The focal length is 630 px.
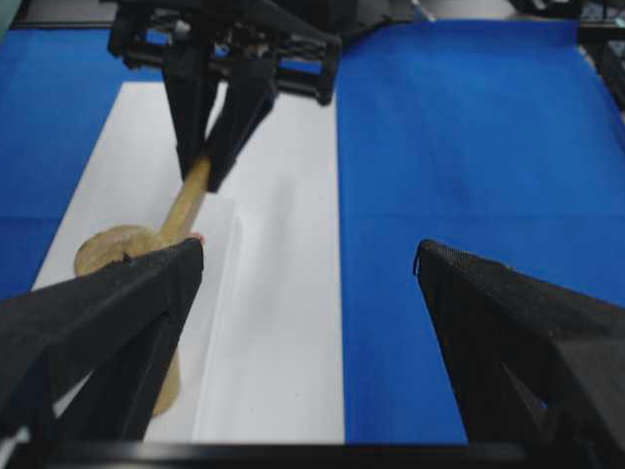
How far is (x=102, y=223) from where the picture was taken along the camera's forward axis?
51.3cm

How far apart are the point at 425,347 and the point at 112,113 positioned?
398 mm

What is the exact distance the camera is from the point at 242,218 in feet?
1.701

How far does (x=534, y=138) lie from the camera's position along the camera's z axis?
60.7 centimetres

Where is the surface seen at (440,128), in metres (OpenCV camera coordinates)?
(0.126, -0.104, 0.619)

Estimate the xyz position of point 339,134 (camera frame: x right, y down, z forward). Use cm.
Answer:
(2.6, -9.6, 60.8)

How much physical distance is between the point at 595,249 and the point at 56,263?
0.421 metres

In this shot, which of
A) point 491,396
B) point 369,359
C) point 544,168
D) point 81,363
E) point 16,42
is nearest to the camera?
point 81,363

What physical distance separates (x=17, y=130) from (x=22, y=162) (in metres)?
0.055

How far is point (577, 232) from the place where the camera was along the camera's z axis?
0.513 m

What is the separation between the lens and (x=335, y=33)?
29.04 inches

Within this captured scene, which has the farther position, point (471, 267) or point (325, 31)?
point (325, 31)

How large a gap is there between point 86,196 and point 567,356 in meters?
0.505

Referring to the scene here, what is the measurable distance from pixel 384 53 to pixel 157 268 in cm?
64.3

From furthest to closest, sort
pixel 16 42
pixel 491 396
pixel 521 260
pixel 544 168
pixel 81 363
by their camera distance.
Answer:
pixel 16 42 → pixel 544 168 → pixel 521 260 → pixel 491 396 → pixel 81 363

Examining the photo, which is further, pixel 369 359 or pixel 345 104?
pixel 345 104

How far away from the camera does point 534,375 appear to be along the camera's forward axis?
0.098m

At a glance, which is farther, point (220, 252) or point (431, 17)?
point (431, 17)

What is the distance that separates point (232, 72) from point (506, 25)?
1.736ft

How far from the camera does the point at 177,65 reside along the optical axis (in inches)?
13.59

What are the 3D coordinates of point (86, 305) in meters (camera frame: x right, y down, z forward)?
(-0.039, 0.012, 0.108)

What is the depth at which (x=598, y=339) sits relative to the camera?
0.095 metres

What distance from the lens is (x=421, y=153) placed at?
0.589 meters
